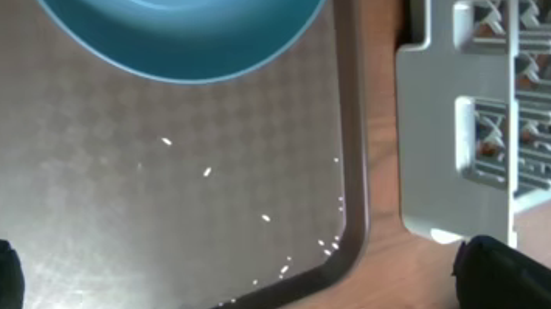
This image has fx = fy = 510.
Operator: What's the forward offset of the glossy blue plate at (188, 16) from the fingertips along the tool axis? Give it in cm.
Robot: 24.4 cm.
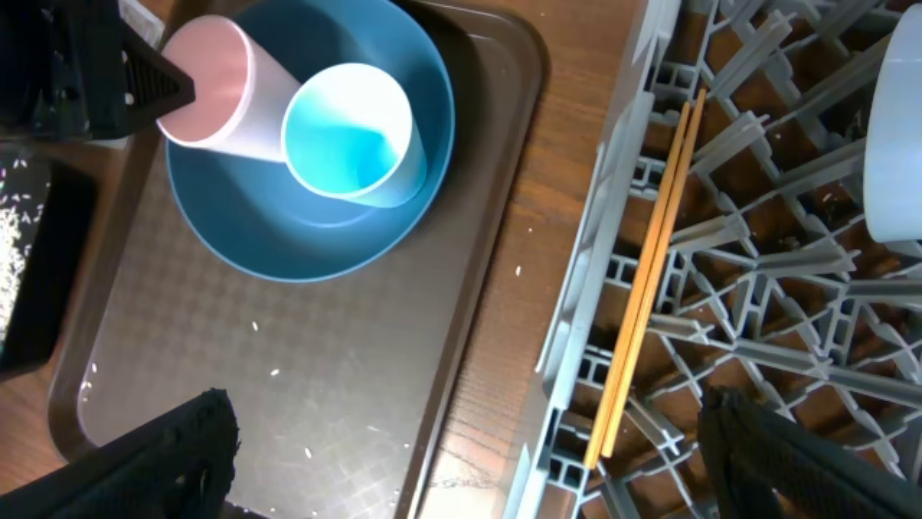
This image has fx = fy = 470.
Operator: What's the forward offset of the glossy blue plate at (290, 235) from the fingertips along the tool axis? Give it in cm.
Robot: 24.8 cm.
